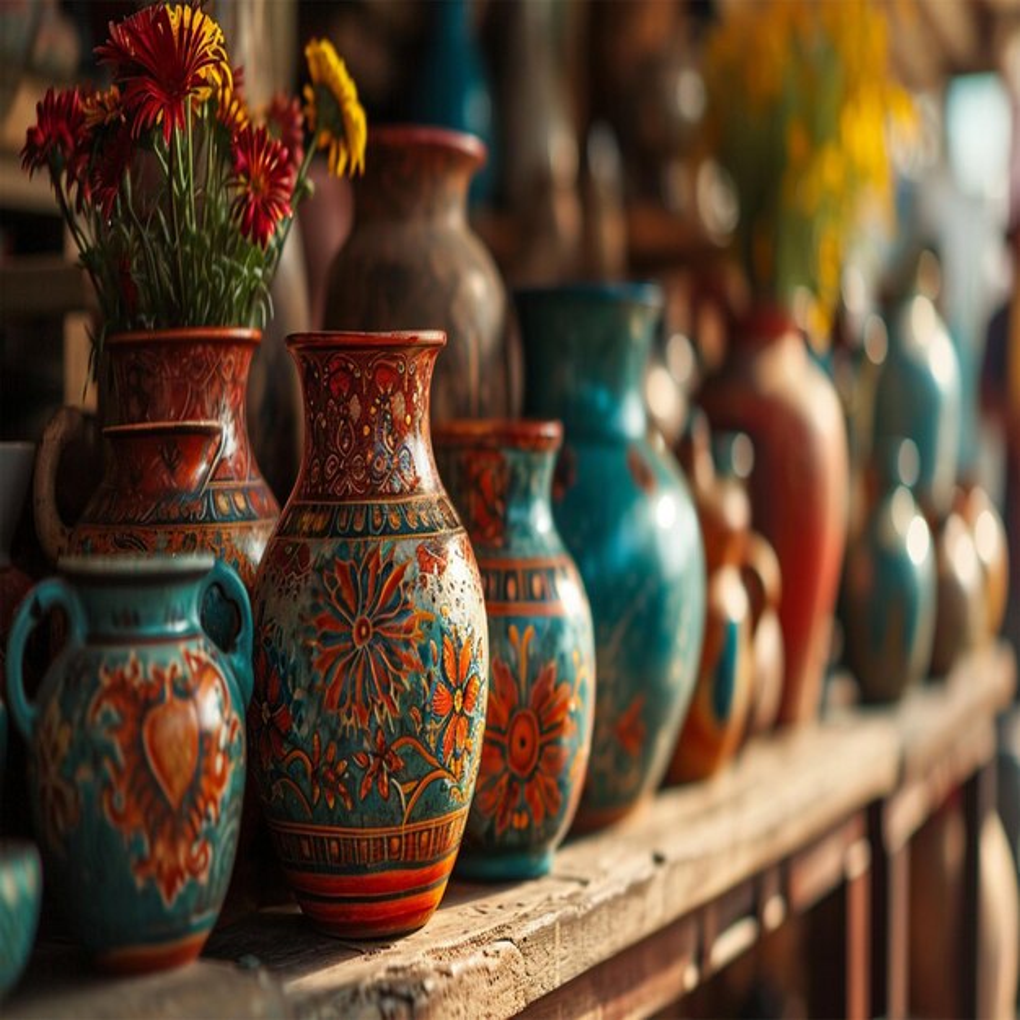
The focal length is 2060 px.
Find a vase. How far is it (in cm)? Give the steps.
Location: (367, 649)
Edge pixels: (367, 336), (367, 932)
Span in pixels = 932 - 336 = 596 px
Actual span ~ 33.5 cm
Distance from the camera = focal length * actual span / span in pixels = 2060 * 33.5 / 596 = 115.8 cm
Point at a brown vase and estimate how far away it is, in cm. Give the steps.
Location: (791, 483)
Edge pixels: (765, 307), (817, 711)
Span in pixels = sqrt((817 - 765)**2 + (711 - 307)**2) = 407 px
Actual span ~ 34.9 cm
Distance from the camera = focal length * actual span / span in pixels = 2060 * 34.9 / 407 = 176.6 cm
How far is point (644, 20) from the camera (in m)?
2.355
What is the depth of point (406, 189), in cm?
140.6
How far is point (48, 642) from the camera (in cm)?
118.4
